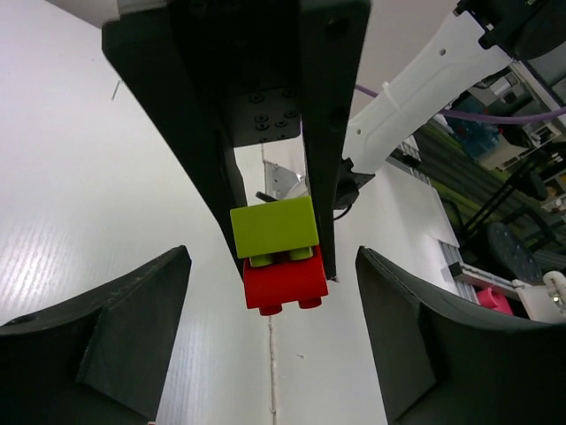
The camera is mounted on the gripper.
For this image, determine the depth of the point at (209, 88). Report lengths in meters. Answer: roughly 0.14 meters
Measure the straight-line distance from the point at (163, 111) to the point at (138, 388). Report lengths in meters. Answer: roughly 0.09 meters
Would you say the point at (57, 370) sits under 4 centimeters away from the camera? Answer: no
